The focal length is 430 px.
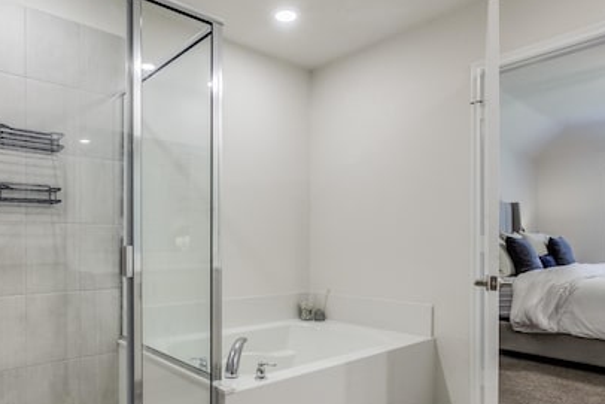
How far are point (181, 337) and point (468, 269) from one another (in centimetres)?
162

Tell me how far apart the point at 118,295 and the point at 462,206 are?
1947 mm

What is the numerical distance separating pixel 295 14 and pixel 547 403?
2.98m

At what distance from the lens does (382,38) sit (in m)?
2.98

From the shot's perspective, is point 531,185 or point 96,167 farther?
point 531,185

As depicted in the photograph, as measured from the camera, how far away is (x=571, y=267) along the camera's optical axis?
4.53 metres

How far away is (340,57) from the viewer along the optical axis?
327 cm

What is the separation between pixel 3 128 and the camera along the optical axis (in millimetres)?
2030

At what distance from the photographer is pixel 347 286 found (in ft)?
10.2

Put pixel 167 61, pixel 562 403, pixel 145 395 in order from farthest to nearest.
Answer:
pixel 562 403 → pixel 167 61 → pixel 145 395

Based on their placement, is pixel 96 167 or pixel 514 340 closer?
pixel 96 167

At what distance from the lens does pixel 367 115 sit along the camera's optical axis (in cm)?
309

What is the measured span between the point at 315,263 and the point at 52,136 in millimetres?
1978

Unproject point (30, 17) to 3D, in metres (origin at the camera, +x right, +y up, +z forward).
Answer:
(-1.38, 0.93, 2.18)

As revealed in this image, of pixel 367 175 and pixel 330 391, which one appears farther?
pixel 367 175

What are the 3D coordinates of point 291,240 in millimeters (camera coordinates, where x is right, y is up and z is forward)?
(-92, -300, 3259)

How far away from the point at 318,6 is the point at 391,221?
54.2 inches

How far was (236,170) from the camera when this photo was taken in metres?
2.96

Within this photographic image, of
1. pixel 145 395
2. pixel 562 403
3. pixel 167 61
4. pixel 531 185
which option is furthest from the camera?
pixel 531 185

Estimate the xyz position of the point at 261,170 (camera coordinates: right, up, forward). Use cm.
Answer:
(-30, 22, 311)

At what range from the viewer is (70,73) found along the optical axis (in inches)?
89.9

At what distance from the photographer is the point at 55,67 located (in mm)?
2252

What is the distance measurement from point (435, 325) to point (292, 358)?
0.94 m
